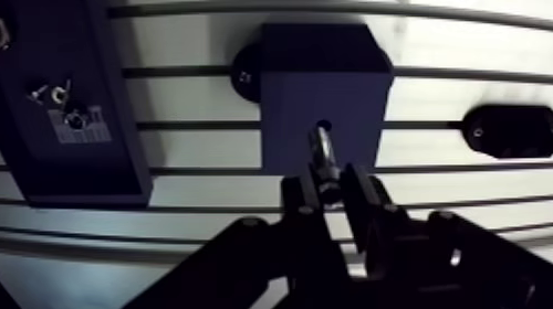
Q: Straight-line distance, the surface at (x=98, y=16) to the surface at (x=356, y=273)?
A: About 36.6 cm.
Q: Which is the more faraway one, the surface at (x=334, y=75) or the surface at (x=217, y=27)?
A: The surface at (x=217, y=27).
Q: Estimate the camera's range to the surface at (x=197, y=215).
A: About 40.6 cm.
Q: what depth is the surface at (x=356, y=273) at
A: About 45.5 cm.
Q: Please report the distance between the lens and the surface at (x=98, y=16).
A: About 24.9 cm.
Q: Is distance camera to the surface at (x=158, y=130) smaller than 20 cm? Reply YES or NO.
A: NO.
